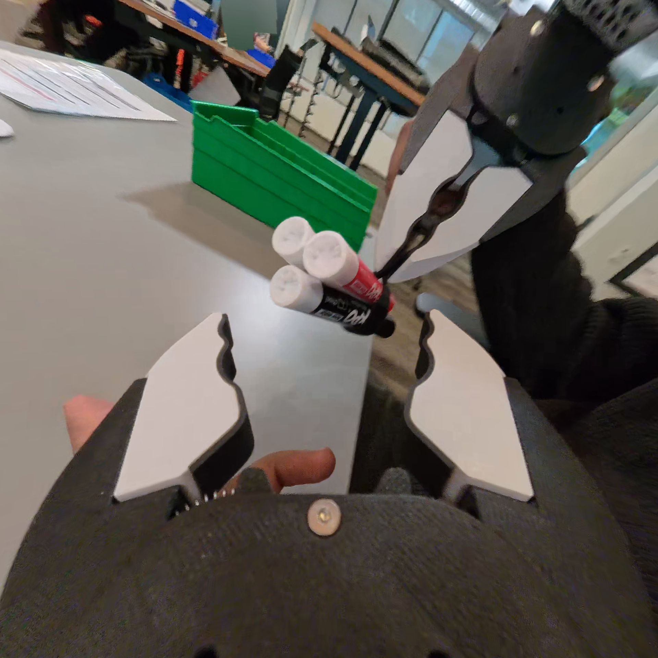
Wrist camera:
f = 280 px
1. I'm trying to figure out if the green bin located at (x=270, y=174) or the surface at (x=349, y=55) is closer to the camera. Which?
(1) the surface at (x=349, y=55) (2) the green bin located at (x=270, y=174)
2
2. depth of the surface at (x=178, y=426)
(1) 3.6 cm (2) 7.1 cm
2
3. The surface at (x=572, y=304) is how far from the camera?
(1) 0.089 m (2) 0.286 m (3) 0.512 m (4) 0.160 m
2
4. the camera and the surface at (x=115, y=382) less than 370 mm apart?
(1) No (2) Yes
2
